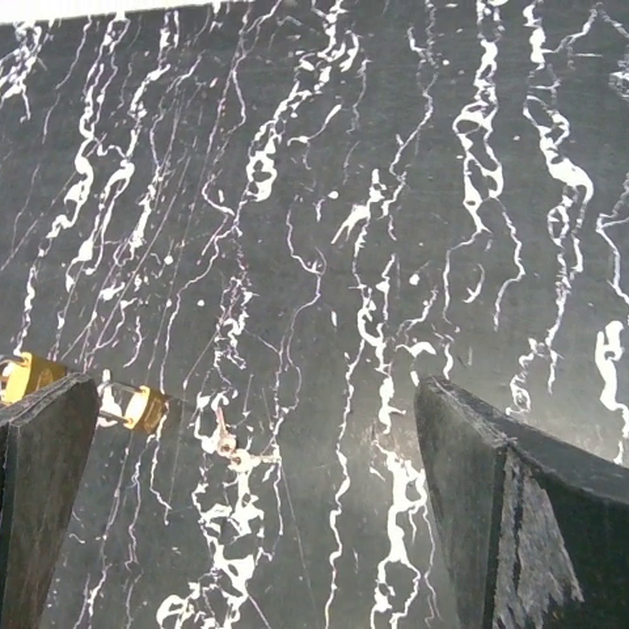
range to the key near (224,439) from gripper tips:
246 mm.
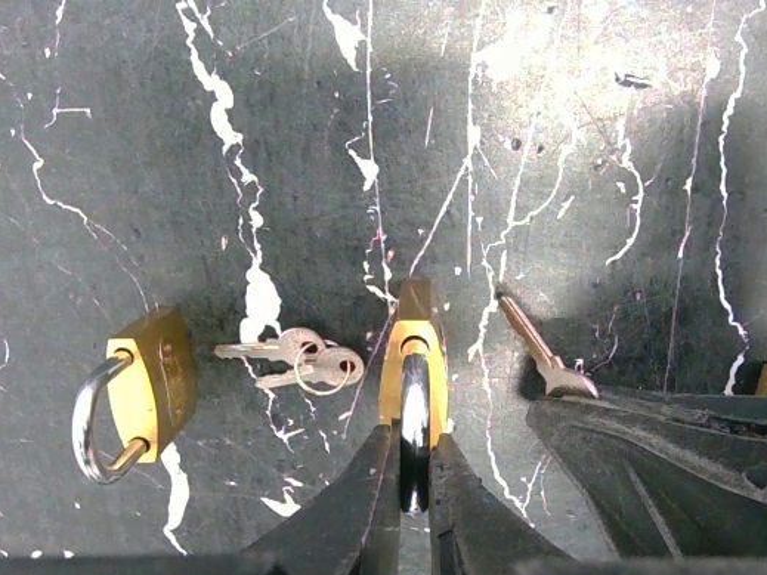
range to the thin flat key near (538,342) from gripper tips:
60 mm.
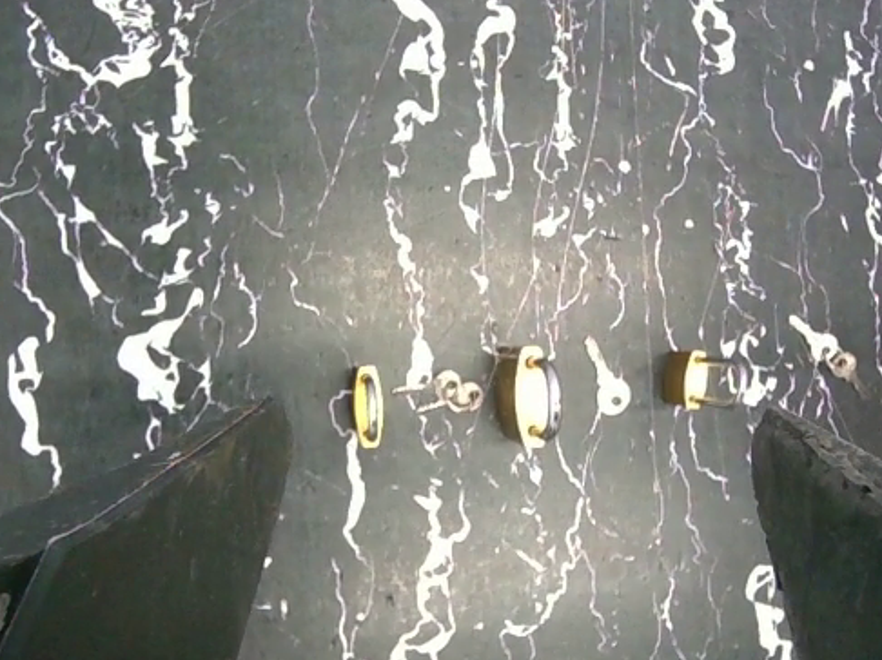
range to the padlocks near (527,394) from gripper tips:
222 mm.
